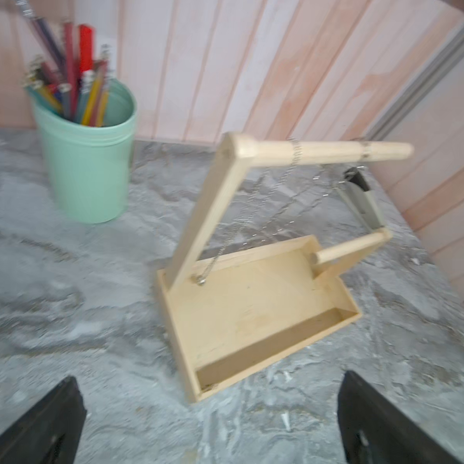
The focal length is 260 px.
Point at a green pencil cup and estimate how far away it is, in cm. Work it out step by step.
Location: (87, 153)
Edges: (46, 166), (132, 145)
Apparent size = √((132 − 46)² + (166 − 145)²) = 89 px
Physical size ≈ 10.3 cm
Distance from the camera = focal length × physical size / apparent size = 260 × 10.3 / 89 = 30.1 cm
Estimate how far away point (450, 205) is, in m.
0.62
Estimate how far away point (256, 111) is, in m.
0.57
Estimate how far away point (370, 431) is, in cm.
7.6
